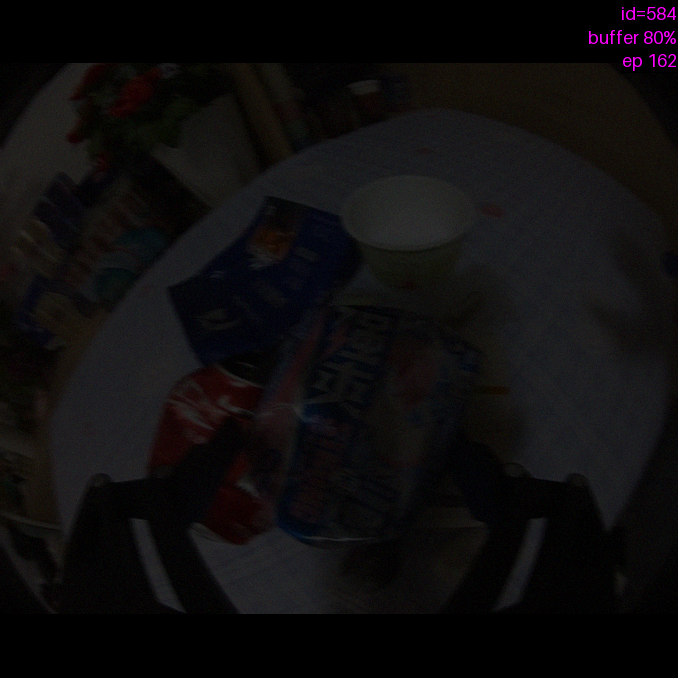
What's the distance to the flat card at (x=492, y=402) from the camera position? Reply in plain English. The depth is 121 millimeters.
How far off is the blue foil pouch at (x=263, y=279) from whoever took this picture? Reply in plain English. Estimated at 206 millimeters.
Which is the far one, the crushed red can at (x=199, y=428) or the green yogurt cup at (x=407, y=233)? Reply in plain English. It's the green yogurt cup.
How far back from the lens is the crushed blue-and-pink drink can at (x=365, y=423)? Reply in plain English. 93 millimeters or so.
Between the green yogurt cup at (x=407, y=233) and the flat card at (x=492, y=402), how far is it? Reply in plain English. 141 millimeters
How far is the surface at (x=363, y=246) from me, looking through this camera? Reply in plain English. Its depth is about 150 millimeters.
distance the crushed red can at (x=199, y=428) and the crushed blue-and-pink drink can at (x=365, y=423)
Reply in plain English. Approximately 100 millimeters.
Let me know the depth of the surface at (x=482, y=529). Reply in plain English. Around 95 millimeters.
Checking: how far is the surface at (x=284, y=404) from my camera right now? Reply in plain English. It's 101 millimeters away.
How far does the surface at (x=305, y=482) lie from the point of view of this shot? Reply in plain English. Its depth is about 91 millimeters.
